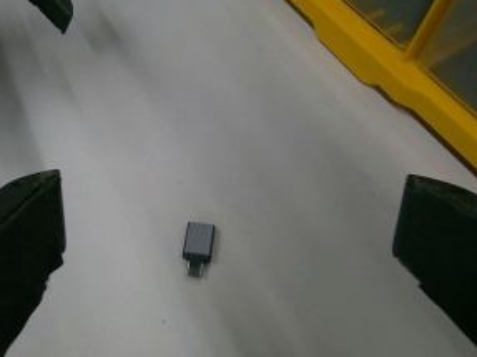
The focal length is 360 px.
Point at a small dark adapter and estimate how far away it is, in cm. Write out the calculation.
Position in the image: (198, 243)
Edge pixels: (194, 276), (201, 225)
Size in pixels = √((201 - 194)² + (276 - 225)²) = 51 px
Physical size ≈ 2.6 cm
Distance from the camera = focal length × physical size / size in pixels = 360 × 2.6 / 51 = 18.4 cm
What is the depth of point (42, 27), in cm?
28.1
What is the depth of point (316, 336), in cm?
16.5
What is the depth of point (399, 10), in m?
0.202
